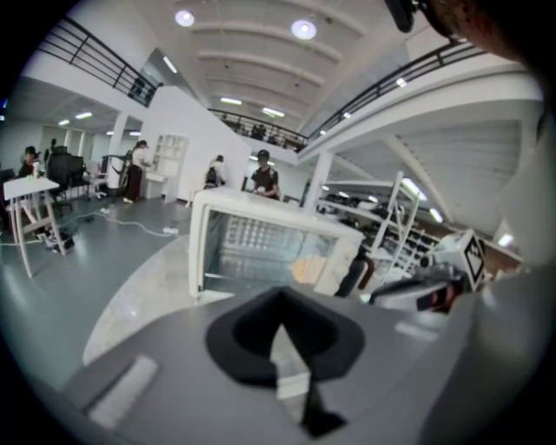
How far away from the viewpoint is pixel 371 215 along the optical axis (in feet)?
4.342

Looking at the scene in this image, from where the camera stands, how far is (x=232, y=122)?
4.086 m

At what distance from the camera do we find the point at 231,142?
3153mm

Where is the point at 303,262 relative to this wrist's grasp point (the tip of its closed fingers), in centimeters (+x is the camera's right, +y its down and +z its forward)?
(5.9, 5.4, 22.6)

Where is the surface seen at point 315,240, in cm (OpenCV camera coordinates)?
(12.2, 5.8, 41.9)

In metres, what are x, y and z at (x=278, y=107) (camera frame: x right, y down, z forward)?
(-0.014, -6.157, 5.608)

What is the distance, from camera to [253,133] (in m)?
4.551

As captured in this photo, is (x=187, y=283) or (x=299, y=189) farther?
(x=299, y=189)

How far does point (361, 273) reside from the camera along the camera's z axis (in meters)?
0.416

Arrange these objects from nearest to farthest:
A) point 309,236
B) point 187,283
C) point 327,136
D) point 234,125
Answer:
1. point 187,283
2. point 309,236
3. point 327,136
4. point 234,125

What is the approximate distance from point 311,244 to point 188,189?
398.1 cm

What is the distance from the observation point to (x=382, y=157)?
2338mm

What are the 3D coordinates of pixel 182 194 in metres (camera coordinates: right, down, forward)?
(-2.775, -0.819, 3.203)

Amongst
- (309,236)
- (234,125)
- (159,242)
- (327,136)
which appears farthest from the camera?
(234,125)

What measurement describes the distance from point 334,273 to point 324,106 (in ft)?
20.298

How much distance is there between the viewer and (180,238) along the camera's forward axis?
1.655 feet

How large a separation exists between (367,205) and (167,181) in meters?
4.241

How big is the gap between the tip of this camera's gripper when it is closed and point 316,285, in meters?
0.297

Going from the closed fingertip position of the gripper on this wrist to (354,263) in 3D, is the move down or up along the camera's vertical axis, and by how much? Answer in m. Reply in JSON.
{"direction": "down", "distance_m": 0.090}

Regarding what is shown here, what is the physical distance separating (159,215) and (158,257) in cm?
262.1

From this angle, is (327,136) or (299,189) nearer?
(327,136)

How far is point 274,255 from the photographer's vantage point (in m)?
0.544

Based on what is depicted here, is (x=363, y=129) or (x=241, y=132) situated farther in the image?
(x=241, y=132)

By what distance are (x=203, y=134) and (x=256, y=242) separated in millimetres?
3922

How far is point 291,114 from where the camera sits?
596.9 cm

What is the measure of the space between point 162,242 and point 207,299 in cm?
184.0

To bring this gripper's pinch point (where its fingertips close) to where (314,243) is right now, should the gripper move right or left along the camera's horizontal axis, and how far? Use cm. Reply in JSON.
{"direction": "right", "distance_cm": 11.0}
